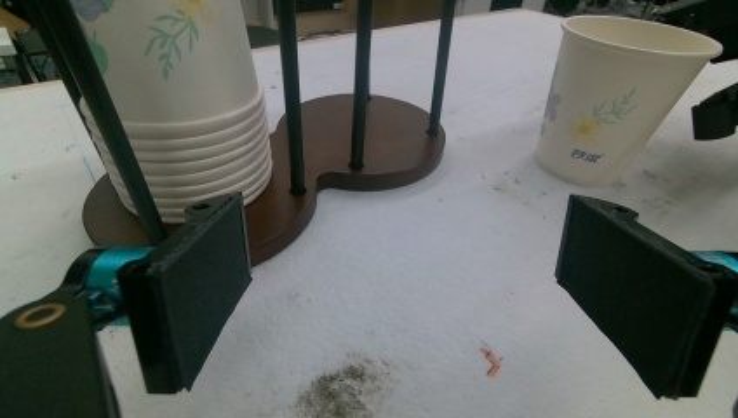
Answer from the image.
Camera-to-point (326, 114) range, in metres? A rough figure will do. Leave out the unit. 0.26
Between point (207, 309) and point (552, 305), what's the distance, in metres? A rough figure will do. Leave out the unit. 0.13
Which is at less depth: point (207, 309) or point (295, 176)? point (207, 309)
What depth would a depth sensor at the camera report for point (552, 305), in metres? A rough figure will do. Leave out the unit. 0.15
Say the depth of point (364, 157). [metres] A rough figure will do. Leave out the unit. 0.22
